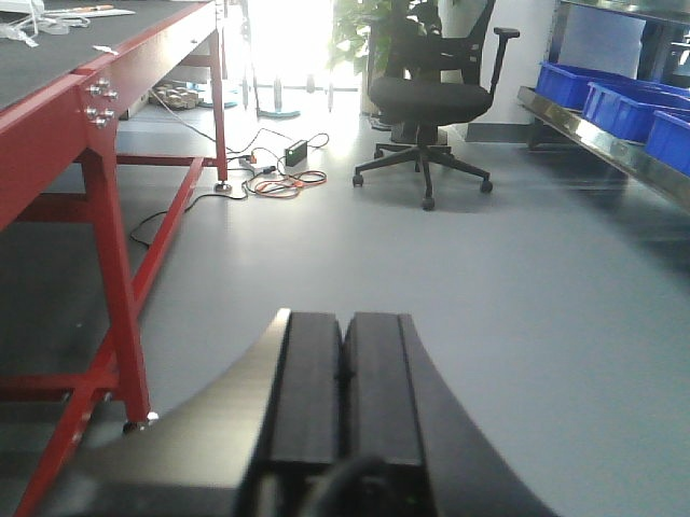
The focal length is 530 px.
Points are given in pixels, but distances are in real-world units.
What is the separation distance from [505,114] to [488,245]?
53.32 inches

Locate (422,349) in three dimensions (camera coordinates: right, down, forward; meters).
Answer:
(0.017, 0.024, 0.108)

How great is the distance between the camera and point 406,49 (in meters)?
2.728

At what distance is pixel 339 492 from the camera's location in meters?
0.073

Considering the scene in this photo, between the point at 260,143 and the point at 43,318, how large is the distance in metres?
1.735

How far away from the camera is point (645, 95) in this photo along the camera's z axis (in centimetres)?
245.6

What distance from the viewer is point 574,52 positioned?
3012 millimetres

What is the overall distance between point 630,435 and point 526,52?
7.527 ft

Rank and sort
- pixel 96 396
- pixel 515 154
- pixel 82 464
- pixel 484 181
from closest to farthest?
pixel 82 464, pixel 96 396, pixel 484 181, pixel 515 154

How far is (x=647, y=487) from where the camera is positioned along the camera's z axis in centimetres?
114.8

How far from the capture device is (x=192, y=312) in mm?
1572

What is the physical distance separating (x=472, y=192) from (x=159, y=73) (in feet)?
6.031

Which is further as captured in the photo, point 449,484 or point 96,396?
point 96,396

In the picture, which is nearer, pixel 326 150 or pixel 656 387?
pixel 656 387

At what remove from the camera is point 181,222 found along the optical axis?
2.086 metres

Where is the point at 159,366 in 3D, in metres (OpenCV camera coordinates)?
(-0.448, 0.341, 1.364)

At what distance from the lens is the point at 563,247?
84.30 inches

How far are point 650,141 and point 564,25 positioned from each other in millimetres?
1135

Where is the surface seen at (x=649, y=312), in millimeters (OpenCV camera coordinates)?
(1025, 263, 1763)

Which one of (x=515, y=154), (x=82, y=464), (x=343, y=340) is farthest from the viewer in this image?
(x=515, y=154)

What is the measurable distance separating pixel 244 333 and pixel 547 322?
92.4cm

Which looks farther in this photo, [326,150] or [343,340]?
[326,150]

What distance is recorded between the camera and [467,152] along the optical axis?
3.154 m
